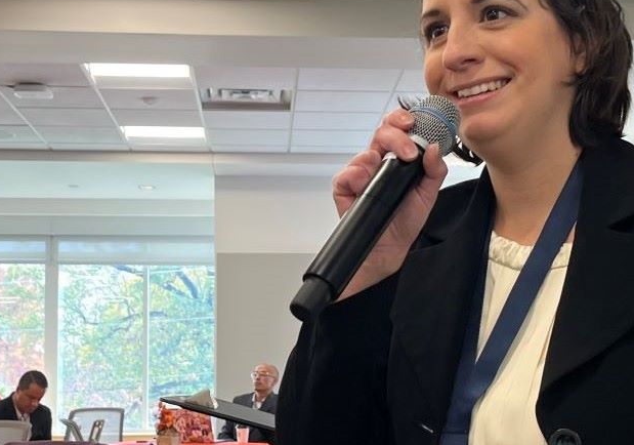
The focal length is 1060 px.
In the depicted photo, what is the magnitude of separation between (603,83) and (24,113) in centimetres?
887

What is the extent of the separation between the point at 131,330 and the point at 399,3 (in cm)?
888

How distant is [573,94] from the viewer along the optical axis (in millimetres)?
1121

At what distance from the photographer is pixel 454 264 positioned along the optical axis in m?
1.11

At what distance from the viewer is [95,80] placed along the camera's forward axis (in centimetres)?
851

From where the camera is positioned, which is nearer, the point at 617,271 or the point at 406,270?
the point at 617,271

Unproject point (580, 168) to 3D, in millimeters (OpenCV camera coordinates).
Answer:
(274, -56, 1102)

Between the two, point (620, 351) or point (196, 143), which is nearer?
point (620, 351)

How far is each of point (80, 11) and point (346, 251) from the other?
6075mm

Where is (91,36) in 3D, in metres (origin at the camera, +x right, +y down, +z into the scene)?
(-1.43, -1.18, 6.79)

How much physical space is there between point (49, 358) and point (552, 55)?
45.9ft

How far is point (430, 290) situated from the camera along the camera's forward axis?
1.09 metres

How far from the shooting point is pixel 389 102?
913 cm

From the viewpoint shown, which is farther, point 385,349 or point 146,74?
point 146,74

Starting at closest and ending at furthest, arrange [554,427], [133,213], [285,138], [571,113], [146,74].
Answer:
[554,427]
[571,113]
[146,74]
[285,138]
[133,213]

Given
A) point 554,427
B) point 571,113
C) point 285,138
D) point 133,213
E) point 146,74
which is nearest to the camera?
point 554,427

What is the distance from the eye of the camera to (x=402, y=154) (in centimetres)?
108

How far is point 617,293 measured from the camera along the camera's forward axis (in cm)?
95

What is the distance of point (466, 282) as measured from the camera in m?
1.09

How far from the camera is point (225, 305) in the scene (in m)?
11.6

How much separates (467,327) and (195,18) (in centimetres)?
592

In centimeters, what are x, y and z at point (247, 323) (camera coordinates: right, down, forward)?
(-75, 109, 1152)
